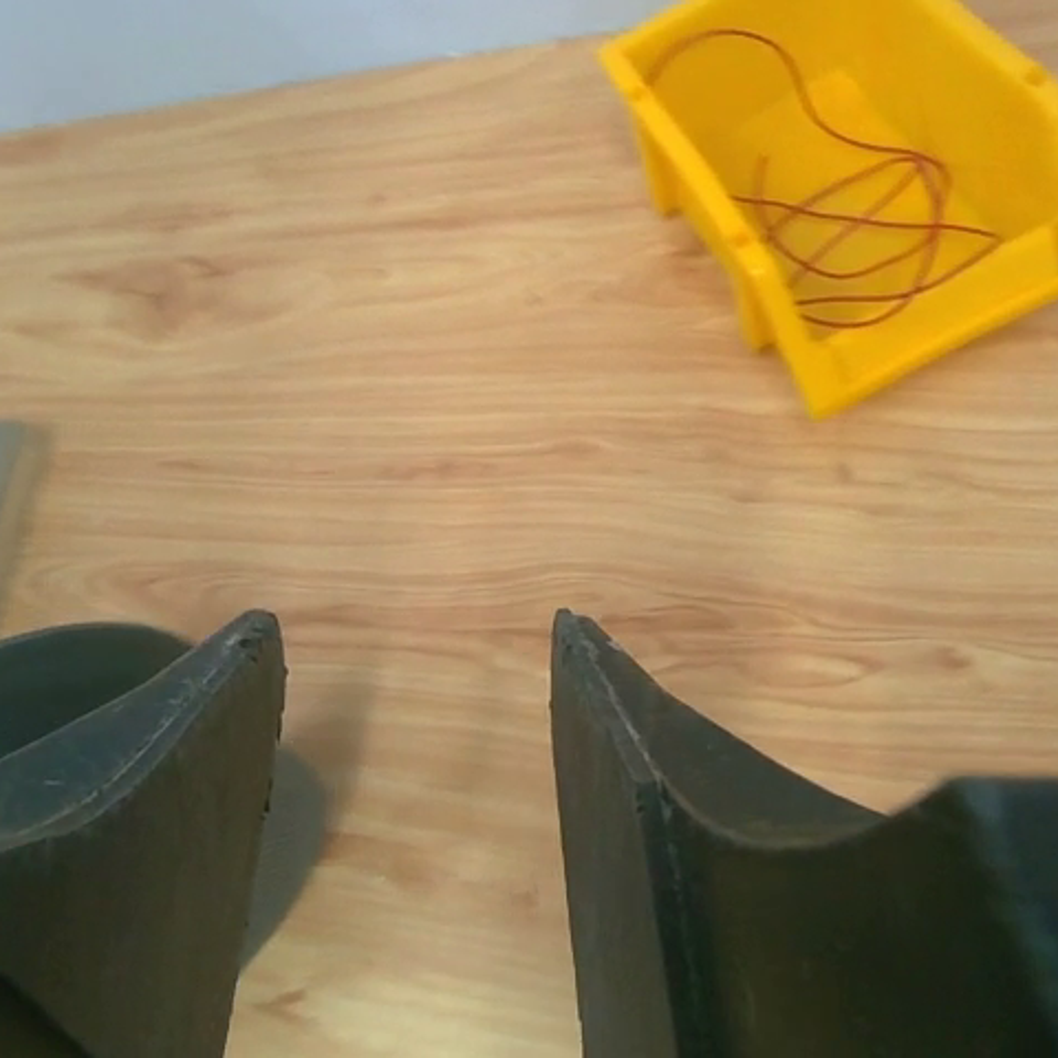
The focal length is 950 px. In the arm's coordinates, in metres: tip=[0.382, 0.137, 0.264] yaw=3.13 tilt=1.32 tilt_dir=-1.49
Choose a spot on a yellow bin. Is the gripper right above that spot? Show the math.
Yellow bin: pixel (862, 153)
Where the gripper would land: (656, 825)
Error right in the picture ≈ 0.123 m
Error up in the picture ≈ 0.288 m
Picture right, in the arm's axes = (cos(yaw), sin(yaw)) = (cos(3.13), sin(3.13)) = (-1.000, 0.012)
Picture up, in the arm's axes = (-sin(yaw), cos(yaw)) = (-0.012, -1.000)
Move = error right × picture right + error up × picture up = 0.123 × (-1.000, 0.012) + 0.288 × (-0.012, -1.000) = (-0.126, -0.287) m
New position = tip + move = (0.382, 0.137) + (-0.126, -0.287) = (0.256, -0.150) m
Length of the move = √((-0.126)² + (-0.287)²) = 0.313 m
Lined up (within 0.02 m)? 0.313 ≥ 0.02, so no
